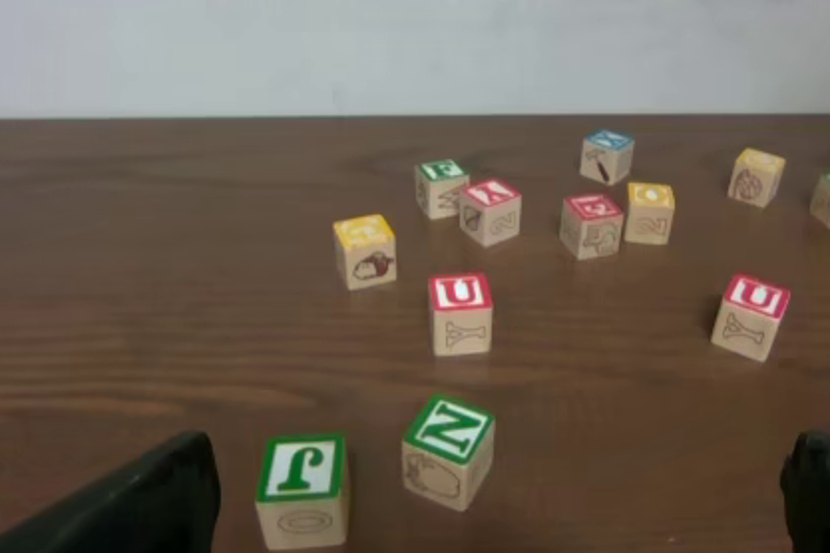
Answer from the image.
Edge to edge, the block located at (448, 438) spans 3.8 cm.
The block located at (448, 438) has a depth from the camera of 25.7 cm.
